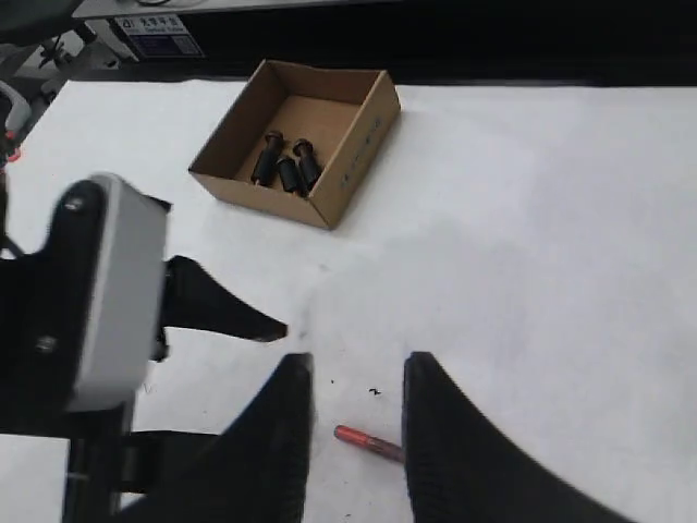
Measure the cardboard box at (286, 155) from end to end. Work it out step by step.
Physical size: about 15.9 cm
Endpoints: (255, 209), (336, 69)
Size in pixels = sqrt((336 - 255)^2 + (209 - 69)^2) = 162 px
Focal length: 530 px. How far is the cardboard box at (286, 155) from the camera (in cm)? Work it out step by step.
Depth = focal length * physical size / size in pixels = 530 * 15.9 / 162 = 52.0 cm
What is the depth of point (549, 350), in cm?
36.5
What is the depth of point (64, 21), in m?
1.632
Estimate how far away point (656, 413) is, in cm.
32.5
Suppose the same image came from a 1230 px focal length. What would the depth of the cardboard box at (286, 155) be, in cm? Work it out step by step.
Depth = focal length * physical size / size in pixels = 1230 * 15.9 / 162 = 120.7 cm
